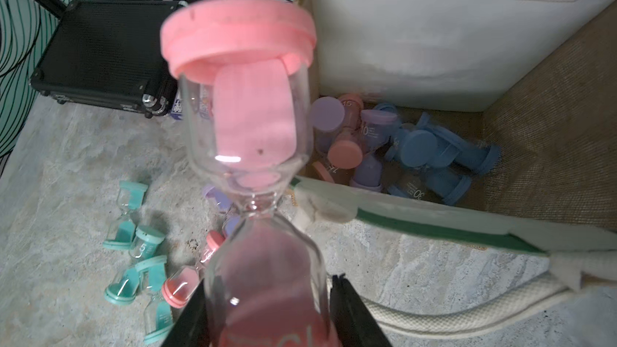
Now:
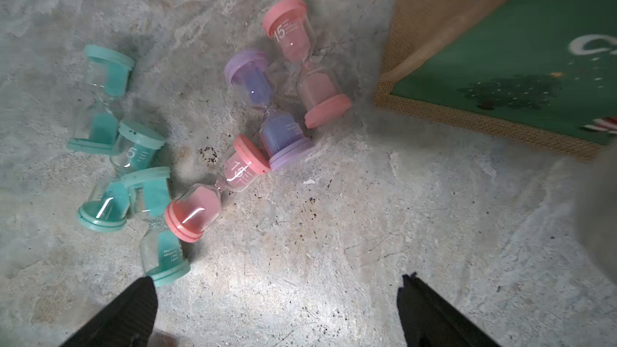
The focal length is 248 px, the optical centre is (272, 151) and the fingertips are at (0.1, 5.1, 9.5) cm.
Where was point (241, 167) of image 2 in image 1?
[209, 252]
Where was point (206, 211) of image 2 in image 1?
[188, 284]
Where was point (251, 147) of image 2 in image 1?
[216, 238]
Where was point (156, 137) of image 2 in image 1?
[159, 235]
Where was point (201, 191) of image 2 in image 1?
[186, 270]
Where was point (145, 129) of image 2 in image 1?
[152, 230]
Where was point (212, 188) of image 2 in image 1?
[193, 268]
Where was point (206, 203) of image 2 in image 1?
[189, 278]
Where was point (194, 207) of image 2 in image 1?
[181, 282]
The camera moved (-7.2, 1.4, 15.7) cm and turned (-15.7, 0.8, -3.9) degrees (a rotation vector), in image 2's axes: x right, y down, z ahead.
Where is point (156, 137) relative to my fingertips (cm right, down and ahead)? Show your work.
Same point in image 1: (159, 235)
Lens distortion: small, but non-square pixels can throw off triangulation
Depth ≈ 25.2 cm
Right of the camera = (x - centre x) · depth / focal length = (156 - 272) · 25.2 / 248 = -11.8 cm
Down from the camera = (y - centre y) · depth / focal length = (137 - 151) · 25.2 / 248 = -1.4 cm
From the fingertips = (right, down, depth) - fingertips = (-11.8, -1.4, 25.2) - (0.1, 5.1, 9.5) = (-11.9, -6.5, 15.7) cm
Between the fingers? no
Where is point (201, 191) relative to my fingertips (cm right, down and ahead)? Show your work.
Same point in image 1: (186, 270)
Lens distortion: small
With the camera's turn undone = (186, 270) rotated by (15.7, -0.8, 3.9) degrees = (184, 189)
Shift in x = 184 - 201 = -17 px
Pixels from centre = 184 - 272 = -88 px
Depth = (focal length · move right - pixels from centre · move ahead) / shift = (248 · (-7.2) - (-88) · 15.7) / (-17) = (-1785.6 - (-1381.6)) / (-17) = -404 / (-17) = 23.8 cm
Right of the camera ≈ -6.8 cm
Down from the camera ≈ 3.6 cm
From the fingertips = (right, down, depth) - fingertips = (-6.8, 3.6, 23.8) - (0.1, 5.1, 9.5) = (-6.9, -1.5, 14.3) cm
Between the fingers? no
